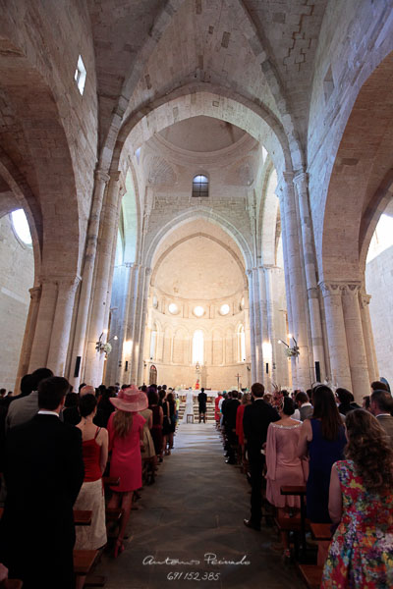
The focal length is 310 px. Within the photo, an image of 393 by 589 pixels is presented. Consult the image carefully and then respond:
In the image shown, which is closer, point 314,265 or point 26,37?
point 26,37

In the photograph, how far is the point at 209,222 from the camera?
2536 centimetres

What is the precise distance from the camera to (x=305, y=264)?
440 inches

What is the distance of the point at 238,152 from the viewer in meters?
24.4

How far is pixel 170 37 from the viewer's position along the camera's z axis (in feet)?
43.6

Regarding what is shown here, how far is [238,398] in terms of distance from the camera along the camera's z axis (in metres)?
10.0

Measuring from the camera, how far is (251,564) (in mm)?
3367

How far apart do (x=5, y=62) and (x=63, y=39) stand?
287cm

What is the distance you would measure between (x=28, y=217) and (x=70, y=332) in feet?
14.2

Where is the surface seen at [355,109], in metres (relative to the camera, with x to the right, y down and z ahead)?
(4.10, -4.79, 8.14)

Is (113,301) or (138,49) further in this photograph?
(113,301)

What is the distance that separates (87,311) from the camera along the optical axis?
11023 millimetres

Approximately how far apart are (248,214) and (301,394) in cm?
2082

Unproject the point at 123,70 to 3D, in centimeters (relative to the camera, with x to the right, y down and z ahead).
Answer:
(-289, -886, 1242)

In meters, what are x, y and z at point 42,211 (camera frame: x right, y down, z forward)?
(-5.06, -2.73, 10.35)

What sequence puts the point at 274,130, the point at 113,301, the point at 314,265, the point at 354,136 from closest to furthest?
1. the point at 354,136
2. the point at 314,265
3. the point at 274,130
4. the point at 113,301

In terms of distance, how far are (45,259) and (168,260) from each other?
1938cm

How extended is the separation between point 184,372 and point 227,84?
23.2 meters

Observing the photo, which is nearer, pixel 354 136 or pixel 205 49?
pixel 354 136

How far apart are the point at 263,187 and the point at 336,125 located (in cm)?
1192

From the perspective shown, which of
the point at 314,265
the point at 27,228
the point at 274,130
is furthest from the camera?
the point at 27,228

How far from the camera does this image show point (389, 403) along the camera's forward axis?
10.1 feet

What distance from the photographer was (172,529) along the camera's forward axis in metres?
4.12
